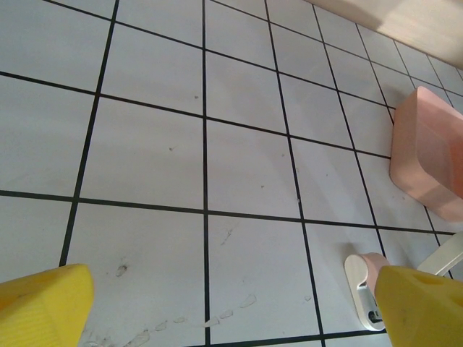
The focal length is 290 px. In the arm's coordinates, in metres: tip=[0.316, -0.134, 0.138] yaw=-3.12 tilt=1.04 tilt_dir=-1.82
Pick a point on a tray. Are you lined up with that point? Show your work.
Tray: at (427, 155)
Where the gripper would land if lowered straight down: (155, 310)
Error right in the image ≈ 0.371 m
Error up in the image ≈ 0.218 m
Image right, in the arm's axes = (cos(yaw), sin(yaw)) = (cos(-3.12), sin(-3.12)) = (-1.000, -0.022)
Image up, in the arm's axes = (-sin(yaw), cos(yaw)) = (0.022, -1.000)
Move = error right × image right + error up × image up = 0.371 × (-1.000, -0.022) + 0.218 × (0.022, -1.000) = (-0.366, -0.226) m
Target = tip + move = (0.316, -0.134) + (-0.366, -0.226) = (-0.050, -0.360) m
Distance to move = √((-0.366)² + (-0.226)²) = 0.430 m
Lined up (within 0.02 m)? 0.430 ≥ 0.02, so no
